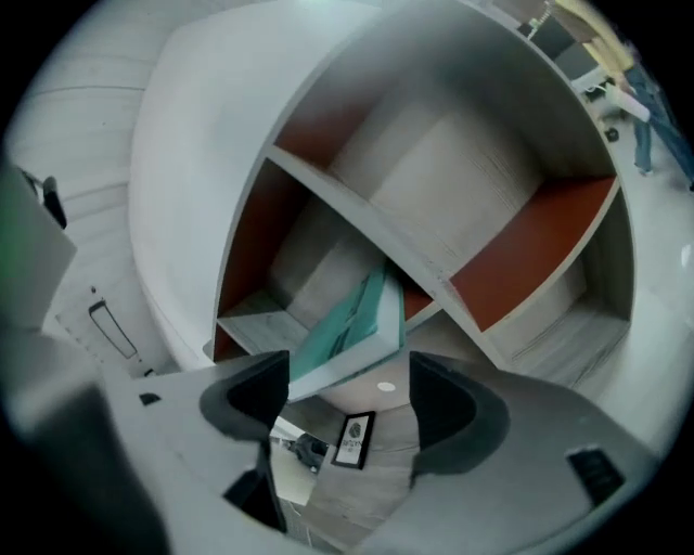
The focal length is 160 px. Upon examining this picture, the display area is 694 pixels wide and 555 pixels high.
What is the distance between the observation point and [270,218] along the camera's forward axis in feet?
0.701

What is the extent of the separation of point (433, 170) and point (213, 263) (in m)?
0.579

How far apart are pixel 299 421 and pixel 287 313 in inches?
16.28

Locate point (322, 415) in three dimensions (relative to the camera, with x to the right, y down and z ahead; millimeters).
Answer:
(-90, 521, 490)

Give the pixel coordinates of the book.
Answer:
(350, 322)

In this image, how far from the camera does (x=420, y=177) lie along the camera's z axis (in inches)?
7.70

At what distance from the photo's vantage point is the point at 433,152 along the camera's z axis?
0.580 feet

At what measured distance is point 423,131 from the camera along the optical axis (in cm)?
16.9

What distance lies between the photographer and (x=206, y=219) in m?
0.353

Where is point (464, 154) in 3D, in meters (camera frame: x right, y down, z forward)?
(0.161, -0.165, 0.164)

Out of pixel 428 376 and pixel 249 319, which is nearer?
pixel 428 376

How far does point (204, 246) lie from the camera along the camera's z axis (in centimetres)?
39.6

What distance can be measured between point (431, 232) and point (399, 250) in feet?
0.438

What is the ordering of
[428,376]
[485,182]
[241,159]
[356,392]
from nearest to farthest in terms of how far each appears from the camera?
1. [428,376]
2. [485,182]
3. [241,159]
4. [356,392]

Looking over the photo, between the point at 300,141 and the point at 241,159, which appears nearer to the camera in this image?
the point at 300,141

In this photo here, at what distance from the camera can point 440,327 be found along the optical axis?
28.3 cm

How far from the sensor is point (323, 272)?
308 mm

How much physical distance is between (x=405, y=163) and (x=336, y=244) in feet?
0.542
